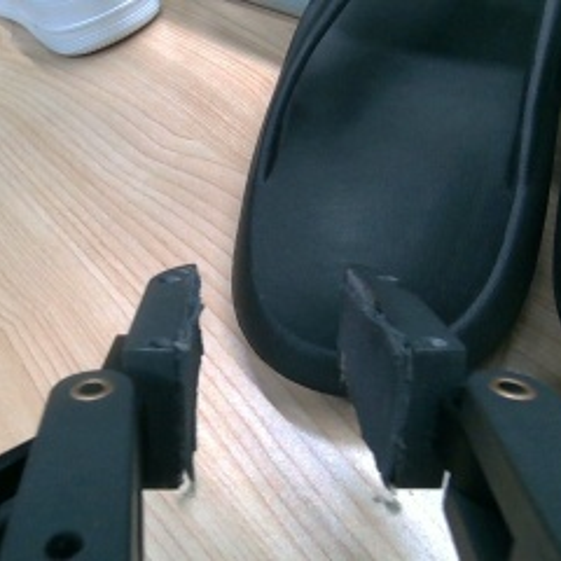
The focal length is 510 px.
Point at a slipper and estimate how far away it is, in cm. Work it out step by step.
Location: (400, 174)
Edges: (252, 163), (542, 212)
Size in the image = √((542 - 252)² + (212 - 163)²) = 294 px
Actual size ≈ 9.1 cm
Distance = focal length · actual size / size in the image = 510 · 9.1 / 294 = 15.8 cm
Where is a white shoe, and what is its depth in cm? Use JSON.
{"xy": [78, 26], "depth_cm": 31.1}
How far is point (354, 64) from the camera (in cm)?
19.6
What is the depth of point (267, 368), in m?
0.166
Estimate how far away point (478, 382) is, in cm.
7.0
